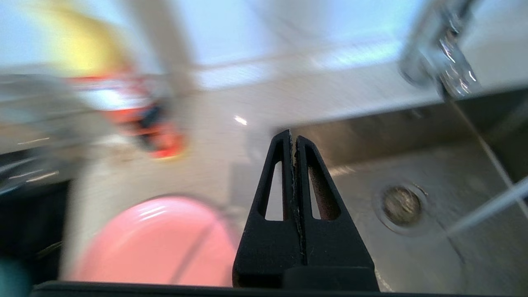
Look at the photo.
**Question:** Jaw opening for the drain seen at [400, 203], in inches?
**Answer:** 3.2 in

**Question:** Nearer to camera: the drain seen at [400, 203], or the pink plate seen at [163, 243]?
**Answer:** The pink plate

